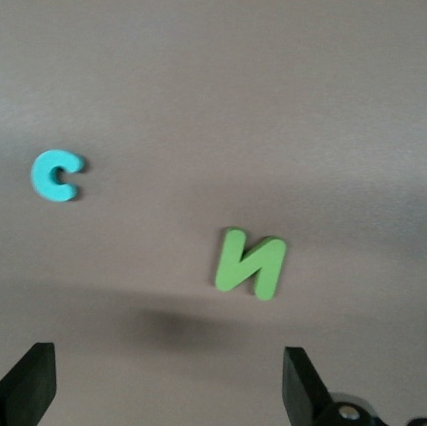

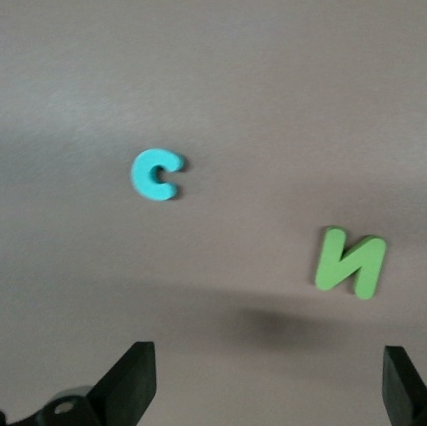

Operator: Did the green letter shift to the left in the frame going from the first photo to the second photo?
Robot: no
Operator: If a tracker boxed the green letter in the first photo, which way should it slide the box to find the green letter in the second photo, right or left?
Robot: right
